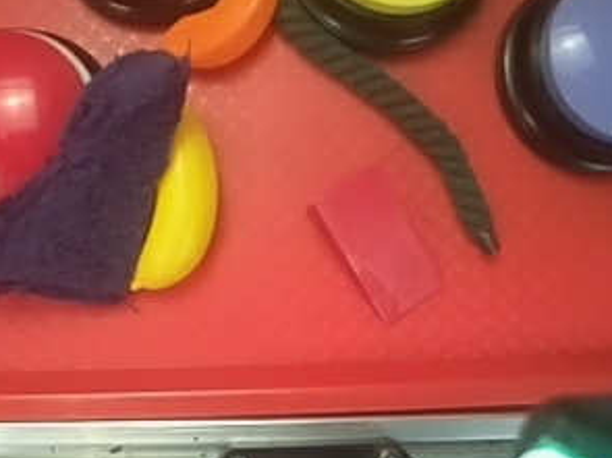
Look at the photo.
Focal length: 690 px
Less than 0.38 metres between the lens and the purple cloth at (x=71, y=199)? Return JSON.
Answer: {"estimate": true}
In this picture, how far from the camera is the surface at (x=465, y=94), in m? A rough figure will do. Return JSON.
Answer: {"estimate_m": 0.30}
